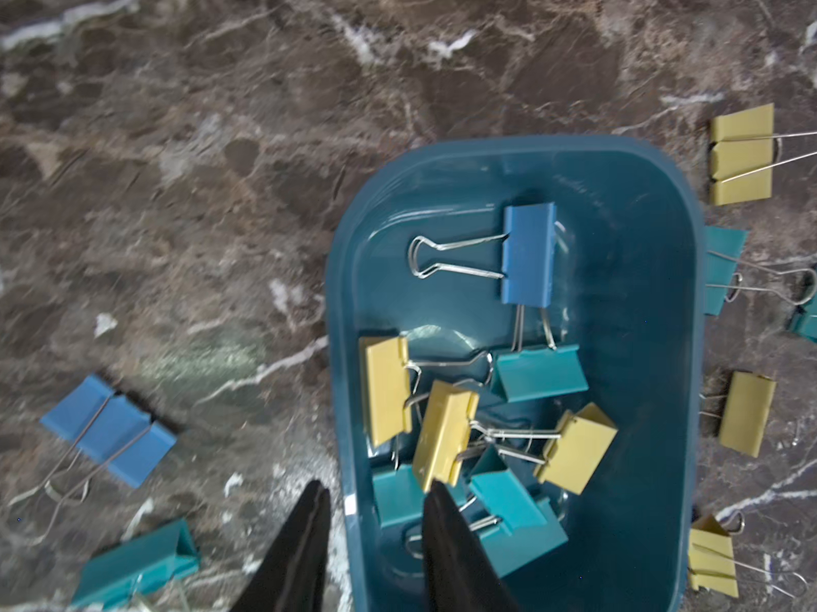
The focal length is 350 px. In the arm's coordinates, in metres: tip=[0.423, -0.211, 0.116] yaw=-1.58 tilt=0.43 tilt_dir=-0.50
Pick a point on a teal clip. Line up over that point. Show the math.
Teal clip: at (159, 557)
Going straight down, the gripper lands at: (356, 440)
Error right in the image: about -0.090 m
Error up in the image: about -0.074 m
Image right, in the arm's axes = (cos(yaw), sin(yaw)) = (cos(-1.58), sin(-1.58)) = (-0.009, -1.000)
Image up, in the arm's axes = (-sin(yaw), cos(yaw)) = (1.000, -0.009)
Move = error right * image right + error up * image up = -0.090 * (-0.009, -1.000) + (-0.074) * (1.000, -0.009) = (-0.073, 0.091) m
Goal = tip + move = (0.423, -0.211) + (-0.073, 0.091) = (0.350, -0.120) m
Length of the move = sqrt((-0.073)^2 + 0.091^2) = 0.117 m
Lined up to begin with (within 0.02 m)? 0.117 >= 0.02, so no
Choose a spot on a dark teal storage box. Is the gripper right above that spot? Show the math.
Dark teal storage box: at (628, 297)
Going straight down, the gripper lands at: (356, 440)
Error right in the image: about 0.144 m
Error up in the image: about 0.046 m
Image right, in the arm's axes = (cos(yaw), sin(yaw)) = (cos(-1.58), sin(-1.58)) = (-0.009, -1.000)
Image up, in the arm's axes = (-sin(yaw), cos(yaw)) = (1.000, -0.009)
Move = error right * image right + error up * image up = 0.144 * (-0.009, -1.000) + 0.046 * (1.000, -0.009) = (0.045, -0.144) m
Goal = tip + move = (0.423, -0.211) + (0.045, -0.144) = (0.468, -0.355) m
Length of the move = sqrt(0.045^2 + (-0.144)^2) = 0.151 m
Lined up (within 0.02 m)? 0.151 >= 0.02, so no
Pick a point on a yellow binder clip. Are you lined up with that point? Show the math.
Yellow binder clip: at (744, 136)
Going straight down, the gripper lands at: (356, 440)
Error right in the image: about 0.242 m
Error up in the image: about 0.132 m
Image right, in the arm's axes = (cos(yaw), sin(yaw)) = (cos(-1.58), sin(-1.58)) = (-0.009, -1.000)
Image up, in the arm's axes = (-sin(yaw), cos(yaw)) = (1.000, -0.009)
Move = error right * image right + error up * image up = 0.242 * (-0.009, -1.000) + 0.132 * (1.000, -0.009) = (0.130, -0.243) m
Goal = tip + move = (0.423, -0.211) + (0.130, -0.243) = (0.553, -0.454) m
Length of the move = sqrt(0.130^2 + (-0.243)^2) = 0.276 m
Lined up (within 0.02 m)? 0.276 >= 0.02, so no
